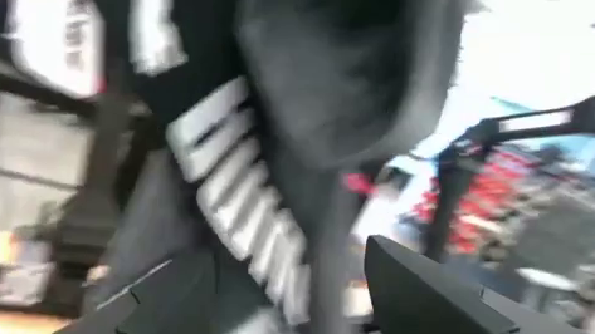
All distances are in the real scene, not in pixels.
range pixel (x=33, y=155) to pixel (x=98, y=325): 2.90 m
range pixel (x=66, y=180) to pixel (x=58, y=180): 0.05 m
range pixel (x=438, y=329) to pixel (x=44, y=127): 3.41 m
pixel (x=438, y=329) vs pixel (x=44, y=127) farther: pixel (x=44, y=127)
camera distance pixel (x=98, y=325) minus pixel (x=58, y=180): -2.25 m
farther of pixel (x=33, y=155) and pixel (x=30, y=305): pixel (x=33, y=155)
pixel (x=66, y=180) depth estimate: 2.35 m
